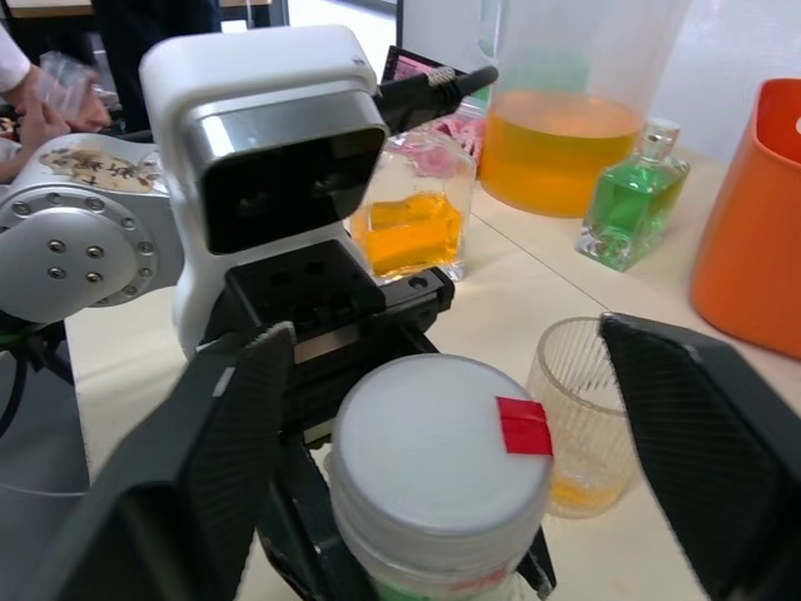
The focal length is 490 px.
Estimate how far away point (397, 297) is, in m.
0.147
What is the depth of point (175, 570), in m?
0.063
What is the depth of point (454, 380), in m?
0.106
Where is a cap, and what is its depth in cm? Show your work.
Location: (442, 442)
Endpoints: (328, 477), (550, 477)
Size in the image = 550 - 328 = 222 px
Physical size ≈ 4.2 cm
Depth = focal length * physical size / size in the image = 490 * 4.2 / 222 = 9.3 cm
